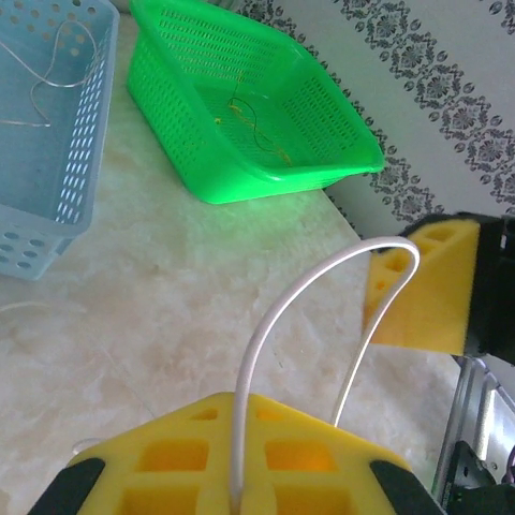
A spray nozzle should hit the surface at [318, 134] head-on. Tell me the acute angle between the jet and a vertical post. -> 80°
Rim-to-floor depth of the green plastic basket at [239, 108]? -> 9.1 cm
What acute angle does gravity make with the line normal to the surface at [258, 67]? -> 78°
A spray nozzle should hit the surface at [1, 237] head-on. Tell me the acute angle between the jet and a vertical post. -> 85°
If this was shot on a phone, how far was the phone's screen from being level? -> 53°
